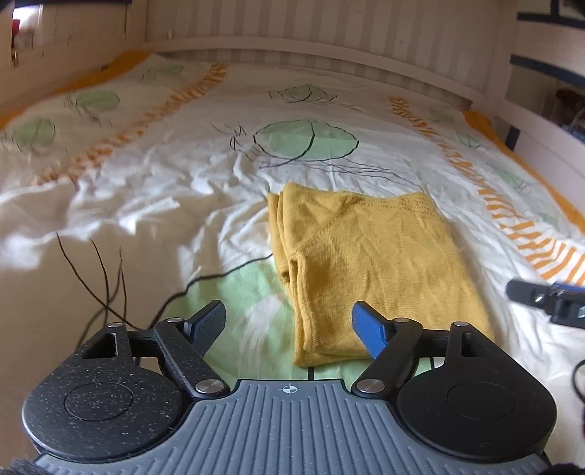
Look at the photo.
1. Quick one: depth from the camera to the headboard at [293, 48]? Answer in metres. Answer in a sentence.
The distance between the lens and the headboard at [293, 48] is 1.000 meters.
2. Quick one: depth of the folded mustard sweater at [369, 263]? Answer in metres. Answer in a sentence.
The distance between the lens and the folded mustard sweater at [369, 263] is 0.236 meters.
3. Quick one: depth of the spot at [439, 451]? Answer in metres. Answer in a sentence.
The distance between the lens and the spot at [439, 451] is 0.036 meters.
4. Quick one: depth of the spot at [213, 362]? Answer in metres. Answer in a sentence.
The distance between the lens and the spot at [213, 362] is 0.174 meters.
